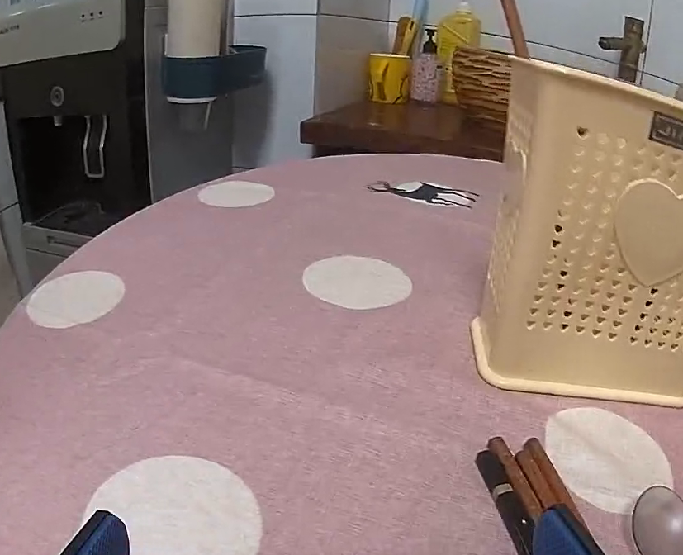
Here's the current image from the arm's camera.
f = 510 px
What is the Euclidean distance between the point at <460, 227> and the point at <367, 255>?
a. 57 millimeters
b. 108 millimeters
b.
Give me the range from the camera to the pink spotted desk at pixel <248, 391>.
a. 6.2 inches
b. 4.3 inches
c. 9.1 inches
c.
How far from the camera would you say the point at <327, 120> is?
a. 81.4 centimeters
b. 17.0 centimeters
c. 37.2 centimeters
a.
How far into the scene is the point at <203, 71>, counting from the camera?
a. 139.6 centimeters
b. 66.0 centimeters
b.
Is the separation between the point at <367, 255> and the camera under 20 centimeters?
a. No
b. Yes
a.
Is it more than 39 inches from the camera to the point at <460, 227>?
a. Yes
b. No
b.
